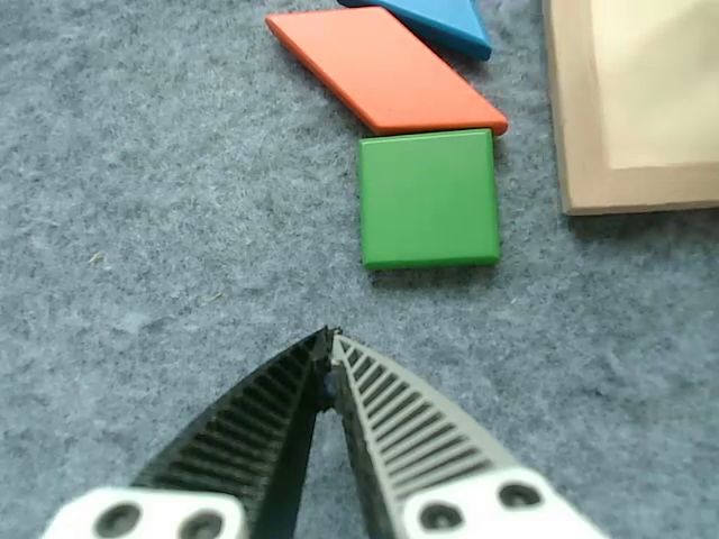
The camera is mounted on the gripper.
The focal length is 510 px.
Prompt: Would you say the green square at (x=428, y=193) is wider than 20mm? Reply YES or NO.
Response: YES

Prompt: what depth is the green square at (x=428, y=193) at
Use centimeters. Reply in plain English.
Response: In camera coordinates, the green square at (x=428, y=193) has a depth of 13.0cm.

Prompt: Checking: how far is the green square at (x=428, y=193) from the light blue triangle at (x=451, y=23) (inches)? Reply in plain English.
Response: A string stretched from the green square at (x=428, y=193) to the light blue triangle at (x=451, y=23) would measure 1.8in.

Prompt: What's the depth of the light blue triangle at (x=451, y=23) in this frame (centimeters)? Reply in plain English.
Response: Along the camera's viewing axis, the light blue triangle at (x=451, y=23) is 13.5cm out.

